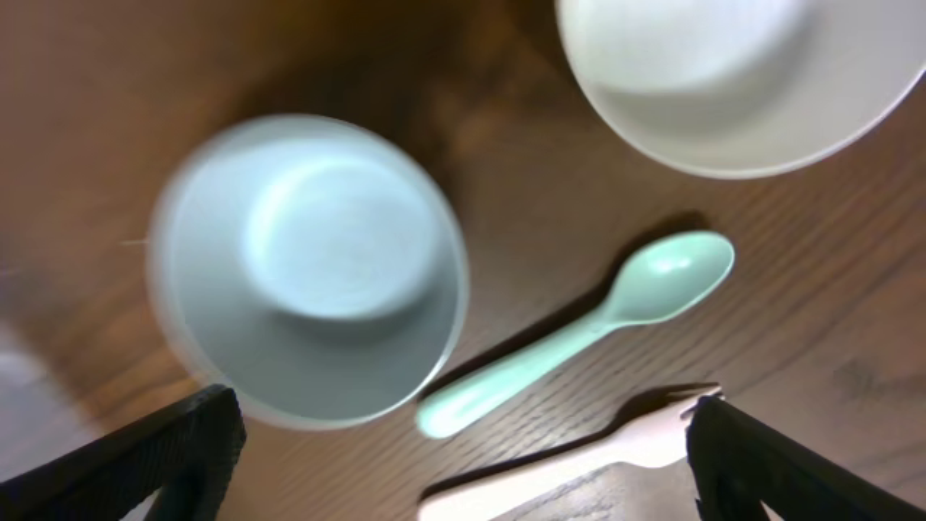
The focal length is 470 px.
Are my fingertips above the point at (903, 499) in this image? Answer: Yes.
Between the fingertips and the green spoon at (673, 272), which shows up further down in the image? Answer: The fingertips.
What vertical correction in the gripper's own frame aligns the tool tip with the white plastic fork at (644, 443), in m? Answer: 0.100 m down.
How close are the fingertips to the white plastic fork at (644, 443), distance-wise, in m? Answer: 0.163 m.
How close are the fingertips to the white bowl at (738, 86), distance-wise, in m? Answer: 0.187 m.
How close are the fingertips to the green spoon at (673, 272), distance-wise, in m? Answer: 0.146 m.
